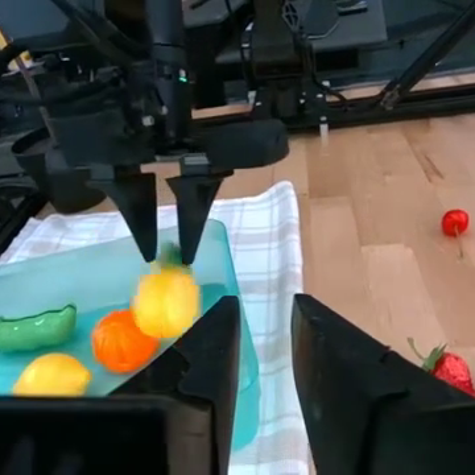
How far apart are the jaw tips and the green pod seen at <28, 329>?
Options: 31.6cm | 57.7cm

31.6cm

